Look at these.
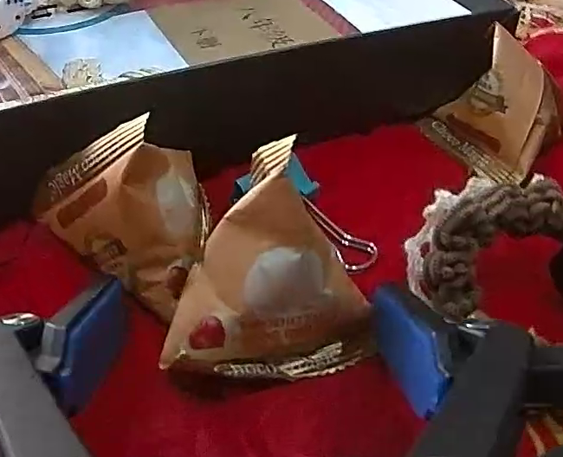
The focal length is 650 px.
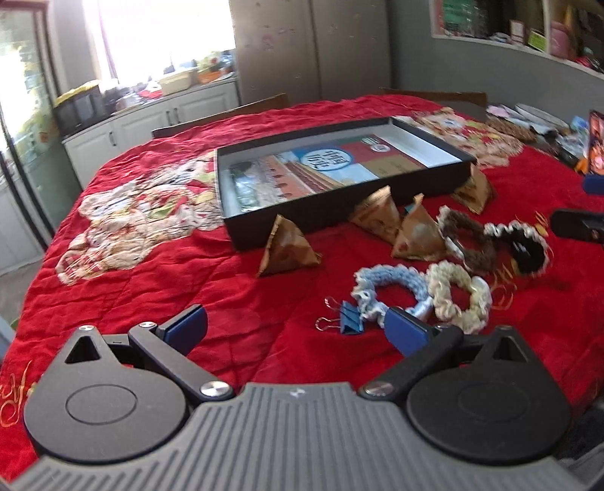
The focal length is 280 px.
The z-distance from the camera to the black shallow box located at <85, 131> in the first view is 18 cm.
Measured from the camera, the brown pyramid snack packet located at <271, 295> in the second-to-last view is 15 cm away.
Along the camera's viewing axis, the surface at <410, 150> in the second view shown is 41 cm out.
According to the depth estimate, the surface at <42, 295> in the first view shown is 17 cm from the camera.
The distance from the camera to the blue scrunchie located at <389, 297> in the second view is 21 cm.
